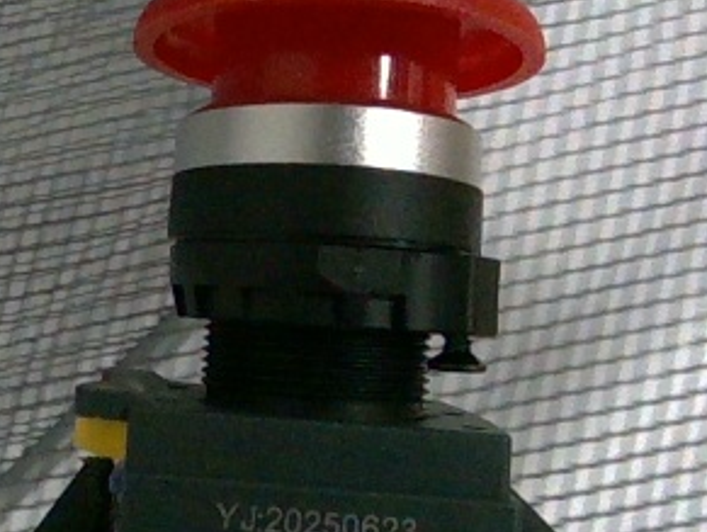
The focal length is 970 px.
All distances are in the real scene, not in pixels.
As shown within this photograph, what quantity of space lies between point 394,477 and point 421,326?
1.2 centimetres

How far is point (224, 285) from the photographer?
0.077 meters

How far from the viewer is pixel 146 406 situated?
0.249 ft

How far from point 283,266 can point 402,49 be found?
0.066 ft

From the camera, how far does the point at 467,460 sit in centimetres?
7.6

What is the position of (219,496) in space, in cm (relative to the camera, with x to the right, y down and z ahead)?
(-1.0, 1.8, 7.4)

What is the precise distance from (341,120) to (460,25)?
0.54 inches

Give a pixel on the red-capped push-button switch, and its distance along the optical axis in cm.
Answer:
(334, 222), 7.7 cm

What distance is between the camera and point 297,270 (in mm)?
76

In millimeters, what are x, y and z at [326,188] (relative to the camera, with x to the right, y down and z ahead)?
(-2, -6, 77)

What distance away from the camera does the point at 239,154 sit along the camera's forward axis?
7.8 cm

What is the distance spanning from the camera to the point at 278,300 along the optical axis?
7.6cm

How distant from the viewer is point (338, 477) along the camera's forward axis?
75mm

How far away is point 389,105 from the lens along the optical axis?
0.257 feet
